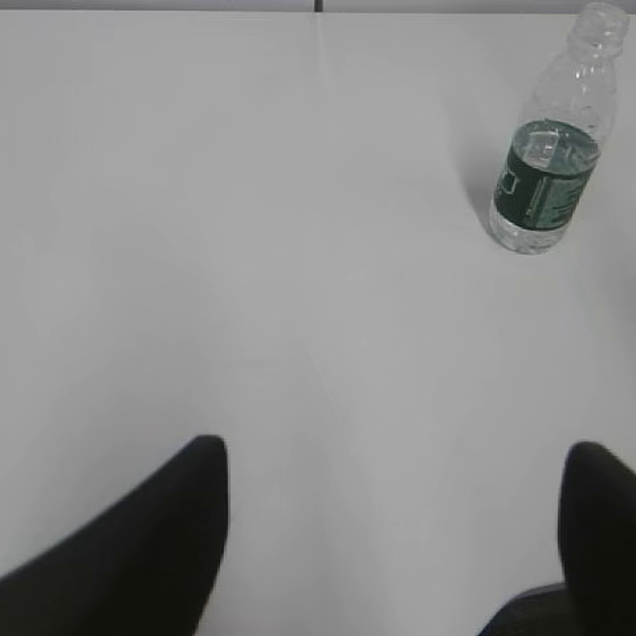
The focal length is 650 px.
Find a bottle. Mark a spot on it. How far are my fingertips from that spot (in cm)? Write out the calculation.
Where the fingertips would meet: at (404, 488), depth ≈ 12.0 cm
Bottle: at (567, 115), depth ≈ 39.7 cm
Ahead = object depth - fingertip depth = 39.7 - 12.0 = 27.7 cm
Right of the fingertips ≈ 10.5 cm
Down from the fingertips ≈ -14.5 cm
Straight-line distance = √(ahead² + right² + down²) = √(27.7² + 10.5² + (-14.5)²) = 33.0 cm
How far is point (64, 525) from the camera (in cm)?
32.9
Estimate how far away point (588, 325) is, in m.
0.442
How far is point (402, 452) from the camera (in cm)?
37.1
